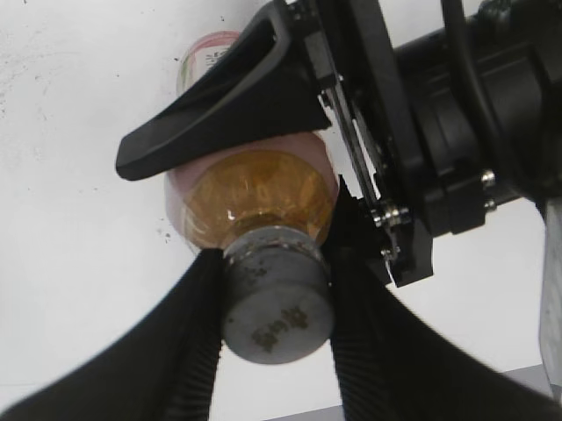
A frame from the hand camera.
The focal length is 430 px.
Question: how far away is the spot at pixel 267,327 from the camera in this shot
Report lengths in centimetres.
Answer: 10.0

Question: Next, the distance between the grey-white cap near 278,308 and the spot at pixel 385,151. Report lengths in centimetres.
Answer: 5.9

Question: I want to know how far the spot at pixel 402,360 is from the camera. Report lengths in centimetres.
Answer: 7.0

Question: distance from camera to the grey-white cap near 278,308, in centimetres?
Answer: 9.9

Question: Depth to the spot at pixel 39,370, please. Report lengths in centimetres.
Answer: 39.6

Question: What is the true 3D distance from the spot at pixel 447,257 to the spot at pixel 267,327, in centimetres?
Answer: 36.4

Question: Measure the straight-line distance from the spot at pixel 68,311 to the spot at pixel 234,167. Report lengths in centimetres.
Answer: 31.6

Question: What is the depth value of the spot at pixel 447,257, in centimetres?
Answer: 42.4

